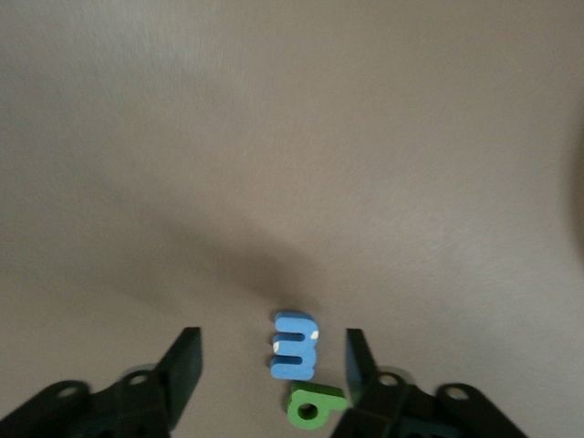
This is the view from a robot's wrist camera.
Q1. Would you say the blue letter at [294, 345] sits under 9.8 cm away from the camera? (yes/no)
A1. No.

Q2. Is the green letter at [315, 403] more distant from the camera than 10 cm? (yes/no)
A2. Yes.

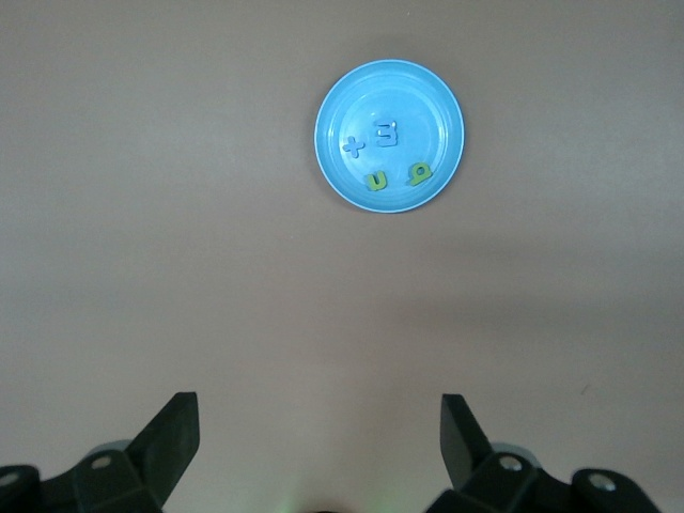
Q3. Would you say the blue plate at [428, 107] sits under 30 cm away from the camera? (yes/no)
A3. No.

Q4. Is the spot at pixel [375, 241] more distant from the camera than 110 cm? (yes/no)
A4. No.

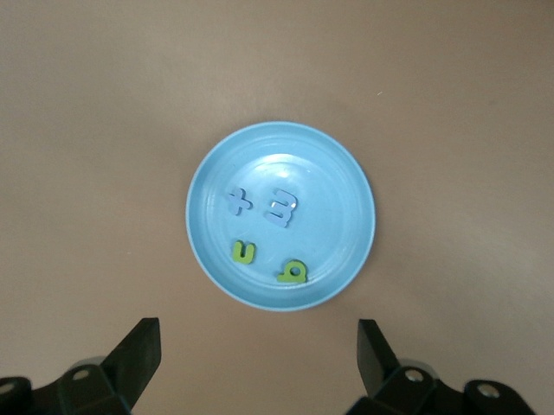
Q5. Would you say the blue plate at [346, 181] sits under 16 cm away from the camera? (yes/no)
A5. No.

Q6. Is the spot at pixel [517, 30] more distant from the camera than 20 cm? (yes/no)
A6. Yes.

